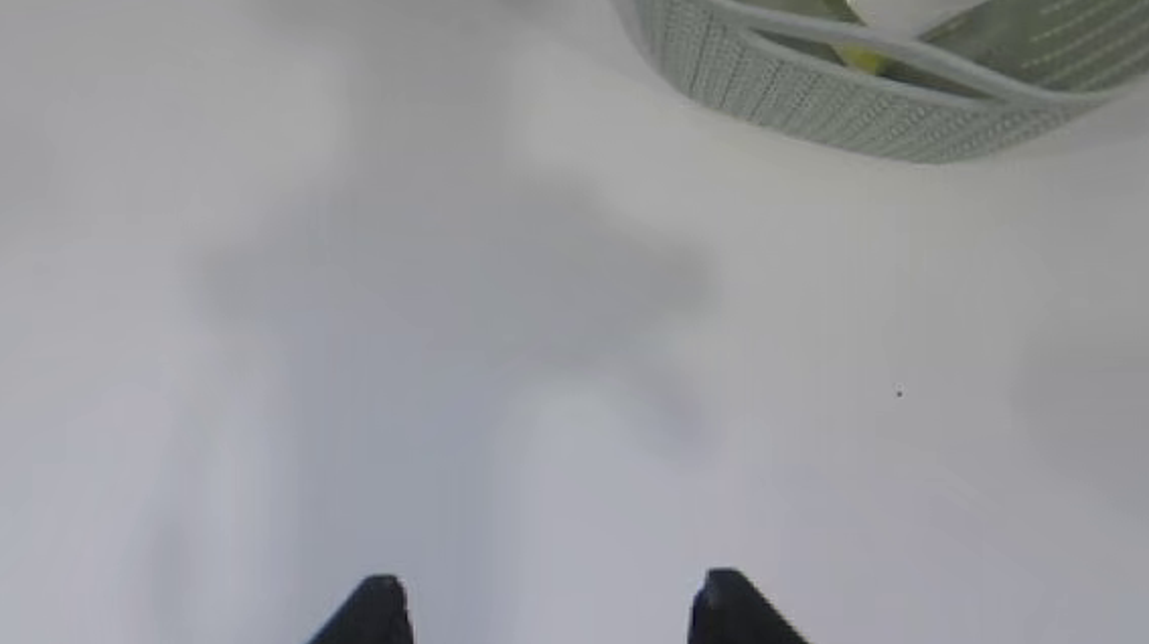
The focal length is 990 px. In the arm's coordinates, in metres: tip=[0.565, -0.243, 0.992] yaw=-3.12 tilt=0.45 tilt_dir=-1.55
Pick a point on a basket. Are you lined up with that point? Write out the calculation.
Basket: pixel (1081, 21)
Going straight down, the gripper lands at: (534, 485)
Gap right in the image ≈ 0.168 m
Gap up in the image ≈ 0.143 m
Image right, in the arm's axes = (cos(yaw), sin(yaw)) = (cos(-3.12), sin(-3.12)) = (-1.000, -0.022)
Image up, in the arm's axes = (-sin(yaw), cos(yaw)) = (0.022, -1.000)
Move = gap right * image right + gap up * image up = 0.168 * (-1.000, -0.022) + 0.143 * (0.022, -1.000) = (-0.165, -0.147) m
New position = tip + move = (0.565, -0.243) + (-0.165, -0.147) = (0.400, -0.390) m
Length of the move = sqrt((-0.165)^2 + (-0.147)^2) = 0.221 m
Lined up (within 0.02 m)? 0.221 >= 0.02, so no
